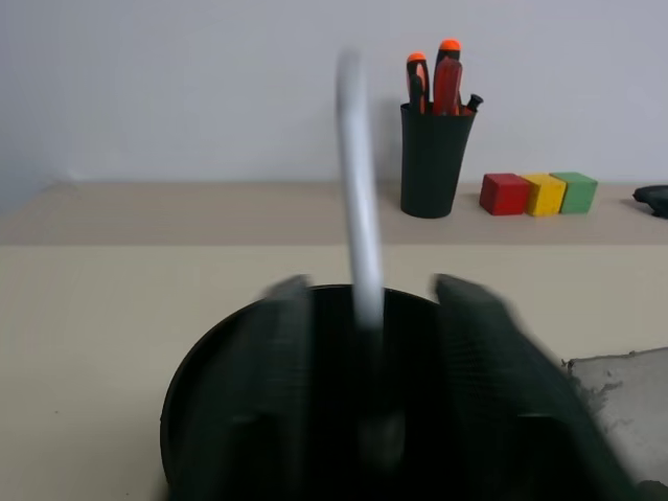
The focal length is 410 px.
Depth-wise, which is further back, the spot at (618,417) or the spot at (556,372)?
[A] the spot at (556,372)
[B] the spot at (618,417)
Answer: [B] the spot at (618,417)
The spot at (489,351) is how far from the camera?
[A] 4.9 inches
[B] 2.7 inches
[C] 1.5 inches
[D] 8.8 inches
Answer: [B] 2.7 inches
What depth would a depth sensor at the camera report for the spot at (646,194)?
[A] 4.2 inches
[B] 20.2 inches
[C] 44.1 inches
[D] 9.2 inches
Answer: [B] 20.2 inches
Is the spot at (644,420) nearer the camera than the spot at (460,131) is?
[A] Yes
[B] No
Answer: [A] Yes
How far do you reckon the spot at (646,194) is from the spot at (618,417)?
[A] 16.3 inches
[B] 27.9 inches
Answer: [A] 16.3 inches
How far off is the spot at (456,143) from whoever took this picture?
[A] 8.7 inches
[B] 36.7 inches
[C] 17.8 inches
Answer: [C] 17.8 inches
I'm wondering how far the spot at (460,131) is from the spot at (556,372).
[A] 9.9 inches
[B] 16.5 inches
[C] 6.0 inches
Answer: [B] 16.5 inches
